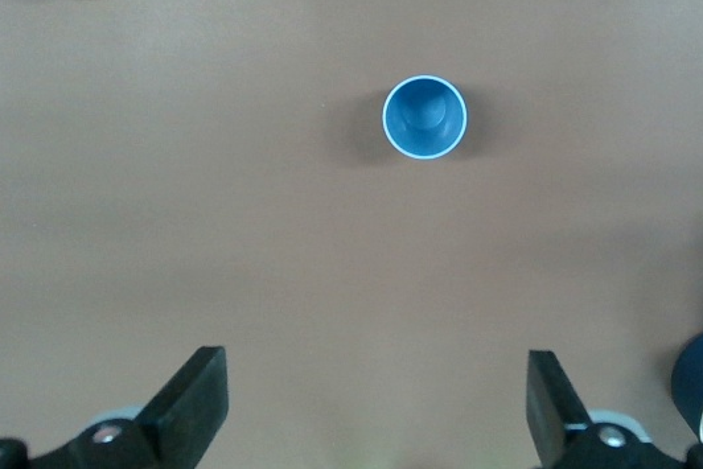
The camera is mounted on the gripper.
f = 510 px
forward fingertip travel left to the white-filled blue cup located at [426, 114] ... 42.7 cm
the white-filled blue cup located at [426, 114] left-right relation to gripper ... Right
